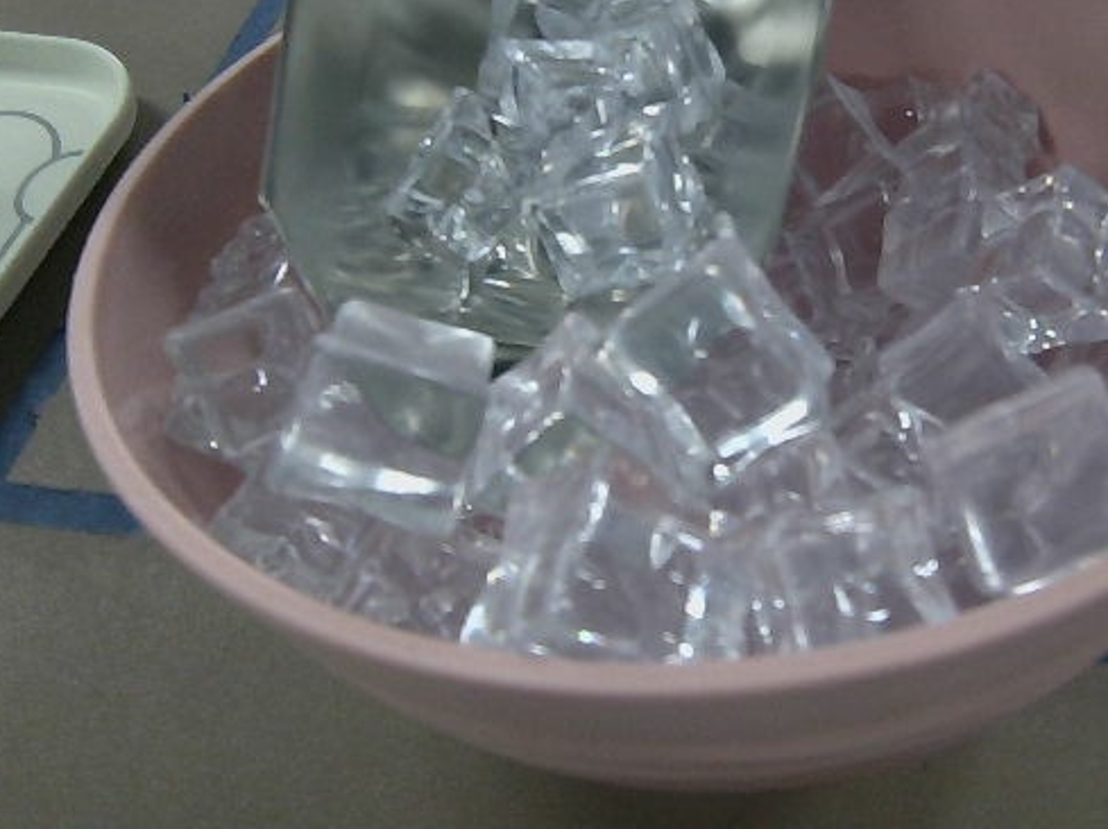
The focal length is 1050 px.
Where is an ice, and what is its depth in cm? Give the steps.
Position in the image: (388, 404)
Edges: (297, 389), (474, 439)
Apparent size = √((474 − 297)² + (439 − 389)²) = 184 px
Physical size ≈ 2.8 cm
Distance = focal length × physical size ÷ apparent size = 1050 × 2.8 ÷ 184 = 16.0 cm
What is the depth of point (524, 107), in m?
0.197
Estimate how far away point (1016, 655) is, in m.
0.117
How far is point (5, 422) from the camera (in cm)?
25.3
